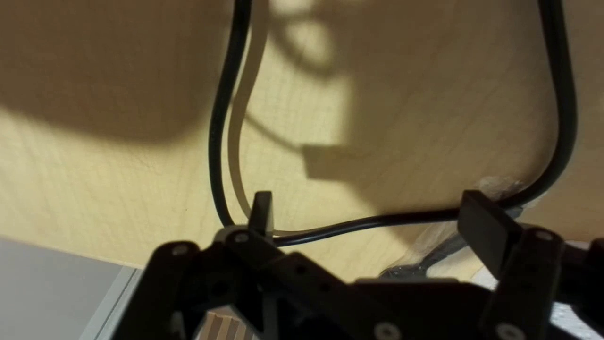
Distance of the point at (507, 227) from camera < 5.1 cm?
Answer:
No.
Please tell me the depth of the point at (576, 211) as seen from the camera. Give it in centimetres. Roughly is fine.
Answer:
22 cm.
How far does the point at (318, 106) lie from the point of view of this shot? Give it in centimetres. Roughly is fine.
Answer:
20 cm.
